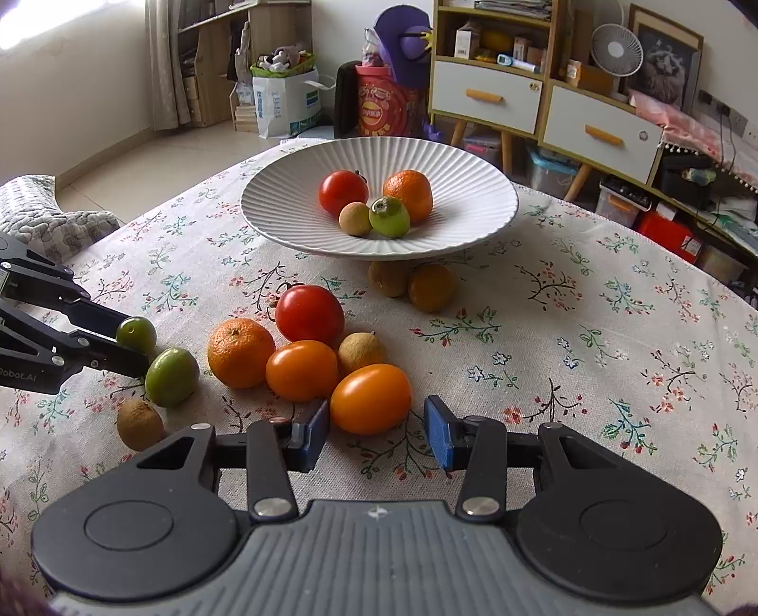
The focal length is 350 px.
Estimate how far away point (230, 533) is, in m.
0.046
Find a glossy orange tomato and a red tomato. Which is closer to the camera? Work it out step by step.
Glossy orange tomato: pixel (372, 398), depth ≈ 14.4 cm
Red tomato: pixel (309, 313), depth ≈ 17.5 cm
Depths: 14.4 < 17.5
Closer: glossy orange tomato
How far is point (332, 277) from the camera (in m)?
0.236
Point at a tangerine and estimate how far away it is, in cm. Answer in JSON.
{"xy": [240, 347], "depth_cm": 16.0}
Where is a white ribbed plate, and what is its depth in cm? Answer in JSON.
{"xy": [474, 200], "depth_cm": 25.6}
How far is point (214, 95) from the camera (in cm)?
162.5
